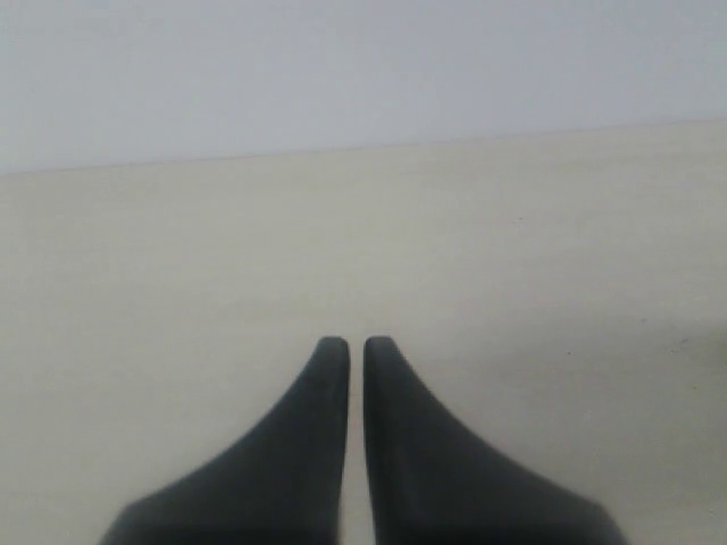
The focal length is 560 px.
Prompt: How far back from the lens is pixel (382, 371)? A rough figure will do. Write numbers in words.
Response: ninety-eight millimetres

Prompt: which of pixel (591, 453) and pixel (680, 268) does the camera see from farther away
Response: pixel (680, 268)

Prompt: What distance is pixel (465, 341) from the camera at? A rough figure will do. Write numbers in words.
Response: three hundred eighty-four millimetres

